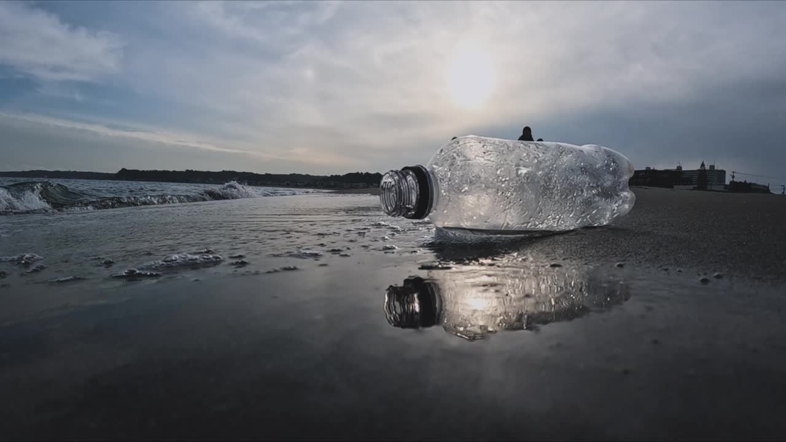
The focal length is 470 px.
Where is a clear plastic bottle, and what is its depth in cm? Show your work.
Position in the image: (511, 187)
Edges: (379, 189), (627, 185)
Apparent span = √((627 − 379)² + (189 − 185)²) = 248 px
Physical span ≈ 16.0 cm
Distance from the camera = focal length × physical span / apparent span = 470 × 16.0 / 248 = 30.3 cm
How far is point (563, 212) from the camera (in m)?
0.323
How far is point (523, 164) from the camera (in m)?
0.301
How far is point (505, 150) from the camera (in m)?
0.303
